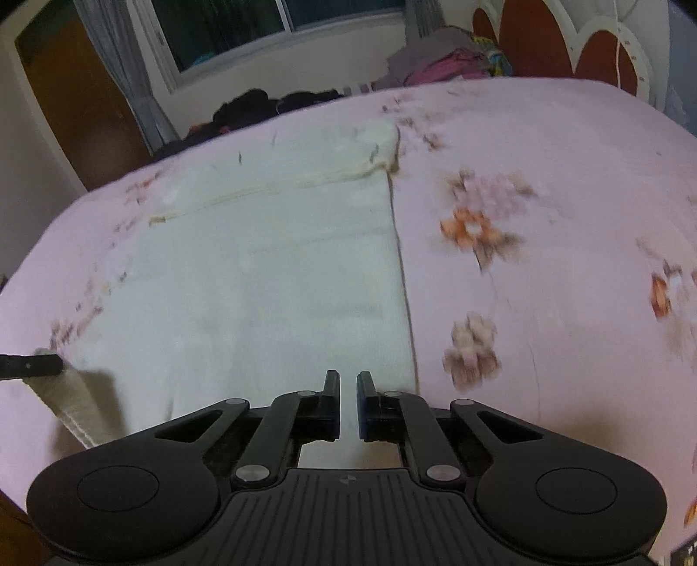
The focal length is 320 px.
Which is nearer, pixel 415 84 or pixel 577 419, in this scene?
pixel 577 419

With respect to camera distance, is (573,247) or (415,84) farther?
(415,84)

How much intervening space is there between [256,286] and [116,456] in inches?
10.15

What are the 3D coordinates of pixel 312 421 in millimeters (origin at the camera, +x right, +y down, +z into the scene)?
(-10, 36, 92)

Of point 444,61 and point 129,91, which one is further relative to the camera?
point 129,91

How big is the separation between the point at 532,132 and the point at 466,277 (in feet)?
1.133

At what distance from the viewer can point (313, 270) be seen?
0.299 metres

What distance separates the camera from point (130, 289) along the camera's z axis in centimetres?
36.5

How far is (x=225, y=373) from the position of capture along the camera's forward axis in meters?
0.245

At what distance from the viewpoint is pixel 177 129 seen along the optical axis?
6.177 feet

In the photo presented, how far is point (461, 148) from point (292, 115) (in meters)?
0.440

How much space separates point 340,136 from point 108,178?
2.602 metres

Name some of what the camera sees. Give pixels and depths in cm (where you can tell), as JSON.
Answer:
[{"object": "sweater", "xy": [261, 278], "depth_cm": 30.8}, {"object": "brown door", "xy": [82, 104]}, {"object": "pink floral bedspread", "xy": [544, 183], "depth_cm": 31.4}]

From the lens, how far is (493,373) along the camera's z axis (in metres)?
0.199

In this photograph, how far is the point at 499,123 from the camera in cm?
43.5

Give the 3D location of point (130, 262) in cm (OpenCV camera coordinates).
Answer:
(-33.0, -5.9, 41.3)

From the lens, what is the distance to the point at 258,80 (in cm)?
172.3

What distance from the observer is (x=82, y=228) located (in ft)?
1.973
